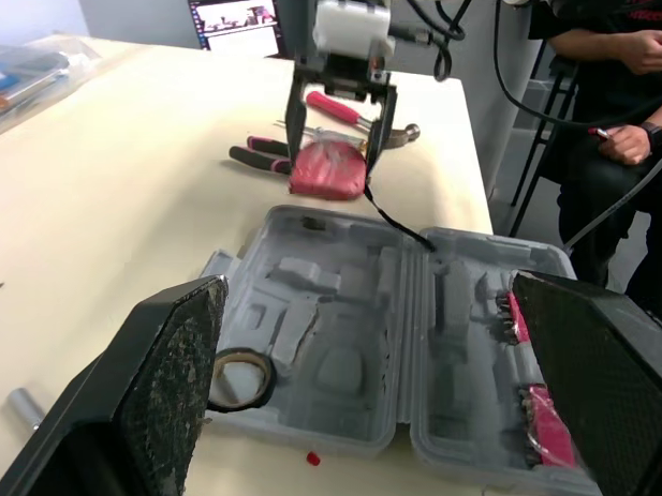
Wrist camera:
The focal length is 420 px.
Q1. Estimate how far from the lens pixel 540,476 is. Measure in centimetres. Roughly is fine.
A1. The camera is 20 cm from pixel 540,476.

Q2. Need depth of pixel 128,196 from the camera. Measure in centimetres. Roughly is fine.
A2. I'd estimate 38 cm.

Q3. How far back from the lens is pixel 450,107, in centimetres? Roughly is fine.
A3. Depth: 60 cm.

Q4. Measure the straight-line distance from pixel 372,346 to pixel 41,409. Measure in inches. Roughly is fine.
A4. About 7 in apart.

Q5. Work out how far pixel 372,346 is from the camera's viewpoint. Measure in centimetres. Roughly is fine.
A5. 26 cm or so.

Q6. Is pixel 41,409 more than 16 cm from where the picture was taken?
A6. yes

